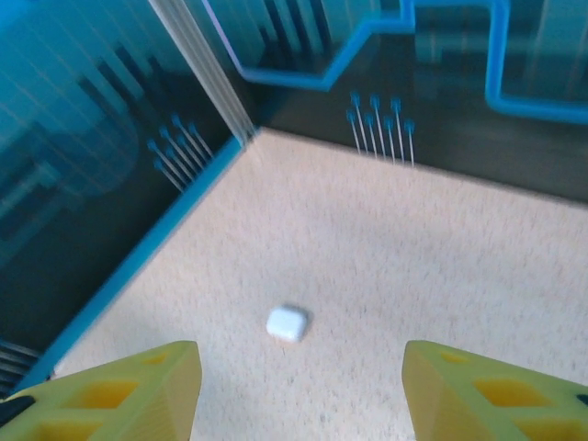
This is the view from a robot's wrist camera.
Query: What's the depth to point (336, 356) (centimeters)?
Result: Approximately 49.3 cm.
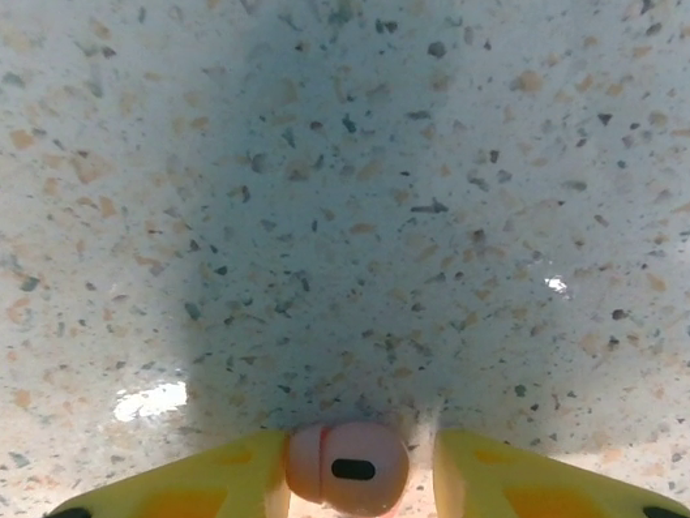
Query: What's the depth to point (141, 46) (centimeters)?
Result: Approximately 7.1 cm.
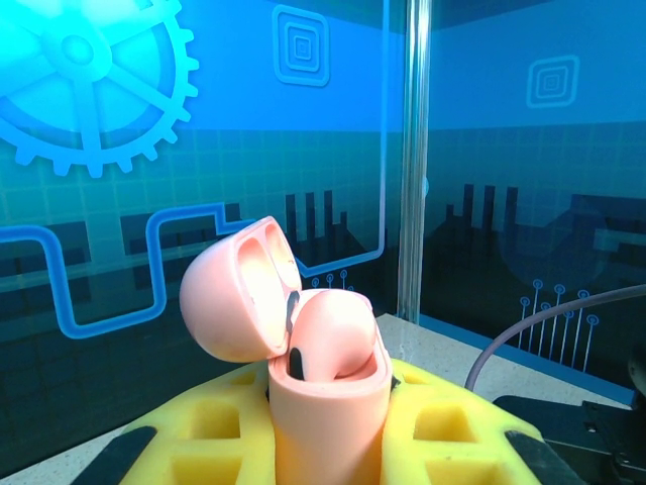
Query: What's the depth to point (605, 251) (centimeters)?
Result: Approximately 61.7 cm.
